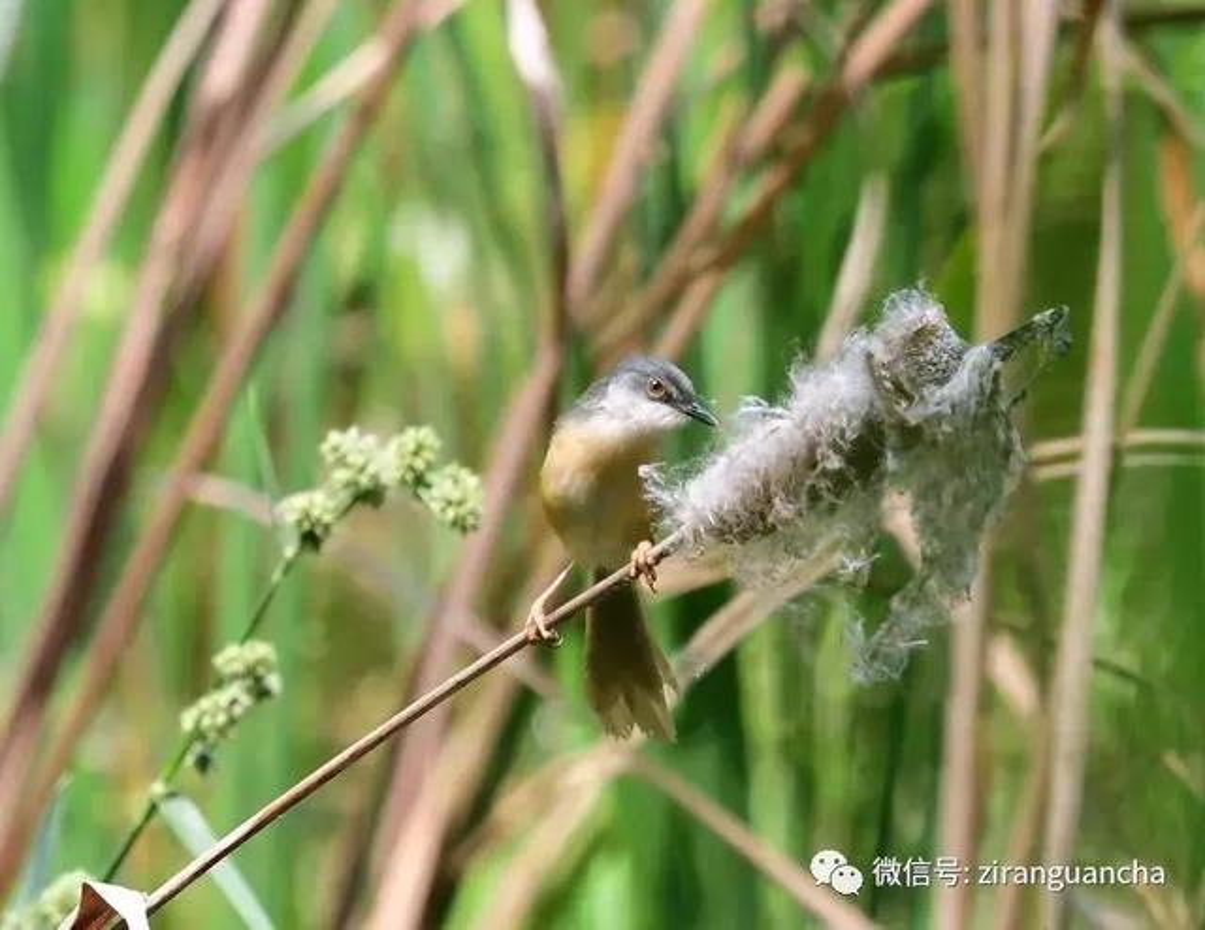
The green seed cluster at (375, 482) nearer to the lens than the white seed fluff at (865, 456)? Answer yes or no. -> no
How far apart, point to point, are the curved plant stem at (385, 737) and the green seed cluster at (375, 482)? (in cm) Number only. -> 12.9
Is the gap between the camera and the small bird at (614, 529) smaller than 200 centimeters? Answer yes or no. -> yes
